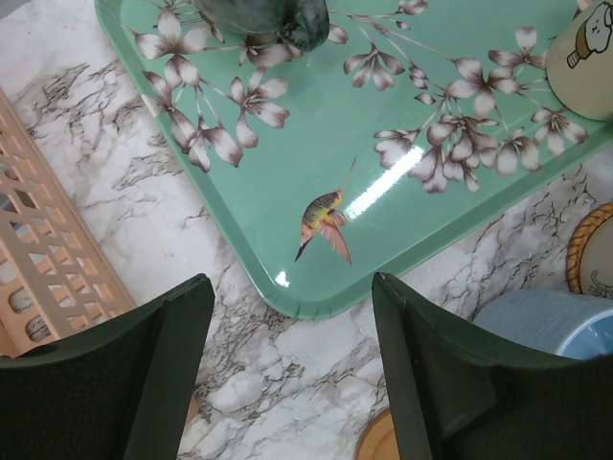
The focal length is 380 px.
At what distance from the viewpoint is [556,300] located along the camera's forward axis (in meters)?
0.211

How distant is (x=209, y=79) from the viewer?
0.281 meters

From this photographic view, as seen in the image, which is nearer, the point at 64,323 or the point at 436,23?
the point at 64,323

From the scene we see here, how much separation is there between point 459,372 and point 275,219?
0.696ft

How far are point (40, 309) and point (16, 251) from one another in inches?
1.33

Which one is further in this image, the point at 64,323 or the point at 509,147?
the point at 509,147

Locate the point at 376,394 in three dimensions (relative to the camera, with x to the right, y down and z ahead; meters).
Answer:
(0.047, 0.111, 0.262)

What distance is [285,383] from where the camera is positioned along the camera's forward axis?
26.2cm

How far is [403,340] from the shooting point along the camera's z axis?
105mm

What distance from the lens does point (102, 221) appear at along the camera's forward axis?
0.894 feet

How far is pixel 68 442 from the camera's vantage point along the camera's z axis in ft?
0.207

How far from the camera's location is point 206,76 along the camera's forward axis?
28.1 cm

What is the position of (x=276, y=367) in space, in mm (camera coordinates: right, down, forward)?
(-24, 93, 263)

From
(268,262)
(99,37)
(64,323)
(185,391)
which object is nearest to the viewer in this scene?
(185,391)

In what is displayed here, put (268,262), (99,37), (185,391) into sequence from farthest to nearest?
(99,37)
(268,262)
(185,391)

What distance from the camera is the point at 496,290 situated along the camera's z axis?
10.63 inches

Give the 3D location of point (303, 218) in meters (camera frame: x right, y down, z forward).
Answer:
(-0.005, -0.012, 0.270)

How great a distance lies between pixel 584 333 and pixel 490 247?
0.329 feet

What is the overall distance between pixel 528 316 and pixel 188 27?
30.8 cm

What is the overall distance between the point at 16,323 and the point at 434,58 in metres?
0.358

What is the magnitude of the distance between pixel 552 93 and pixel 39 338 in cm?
41.6

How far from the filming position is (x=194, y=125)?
27.7cm

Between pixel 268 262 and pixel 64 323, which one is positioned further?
pixel 268 262
